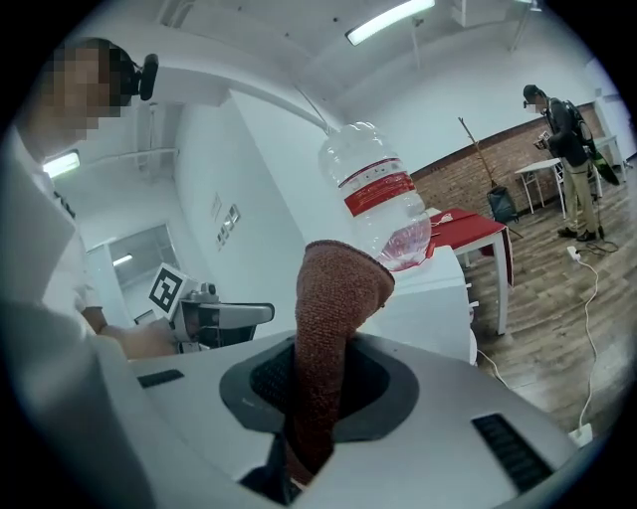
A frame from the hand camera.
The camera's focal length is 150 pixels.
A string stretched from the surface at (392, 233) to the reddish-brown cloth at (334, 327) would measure 13.5 inches.
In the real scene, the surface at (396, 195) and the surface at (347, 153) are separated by 6.5 inches, point to point.
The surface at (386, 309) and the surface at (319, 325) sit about 15.2 inches from each other.
